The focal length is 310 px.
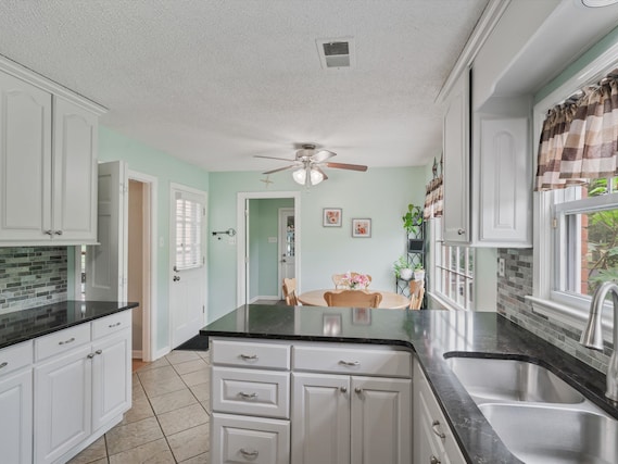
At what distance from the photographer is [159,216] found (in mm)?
3774

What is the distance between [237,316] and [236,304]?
3.10m

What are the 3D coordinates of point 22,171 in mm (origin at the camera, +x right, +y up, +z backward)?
(-1737, 370, -1974)

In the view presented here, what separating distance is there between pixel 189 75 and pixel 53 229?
1.36m

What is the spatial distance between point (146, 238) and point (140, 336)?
45.8 inches

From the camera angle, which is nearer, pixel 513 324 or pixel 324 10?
pixel 324 10

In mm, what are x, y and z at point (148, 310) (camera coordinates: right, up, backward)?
(-1824, -890, -3653)

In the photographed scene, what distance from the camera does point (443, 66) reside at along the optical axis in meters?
1.87

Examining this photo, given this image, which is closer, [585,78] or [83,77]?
[585,78]

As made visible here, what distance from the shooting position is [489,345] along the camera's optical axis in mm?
1469

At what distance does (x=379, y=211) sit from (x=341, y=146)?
1.41m

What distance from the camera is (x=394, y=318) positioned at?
193 centimetres

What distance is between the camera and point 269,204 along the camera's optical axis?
7.19 meters

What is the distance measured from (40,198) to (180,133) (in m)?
1.38

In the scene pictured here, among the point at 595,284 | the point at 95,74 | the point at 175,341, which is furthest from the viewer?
the point at 175,341

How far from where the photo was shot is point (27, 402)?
5.65 ft

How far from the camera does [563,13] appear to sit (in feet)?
3.27

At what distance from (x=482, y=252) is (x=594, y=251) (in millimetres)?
1164

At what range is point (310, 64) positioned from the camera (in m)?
1.88

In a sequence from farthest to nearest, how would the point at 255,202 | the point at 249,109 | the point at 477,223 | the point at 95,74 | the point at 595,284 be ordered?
the point at 255,202
the point at 249,109
the point at 95,74
the point at 477,223
the point at 595,284

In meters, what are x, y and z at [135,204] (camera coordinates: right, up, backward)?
(-2.06, 0.32, -3.82)

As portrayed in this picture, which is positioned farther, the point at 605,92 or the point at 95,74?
the point at 95,74

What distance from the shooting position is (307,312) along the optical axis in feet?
6.82
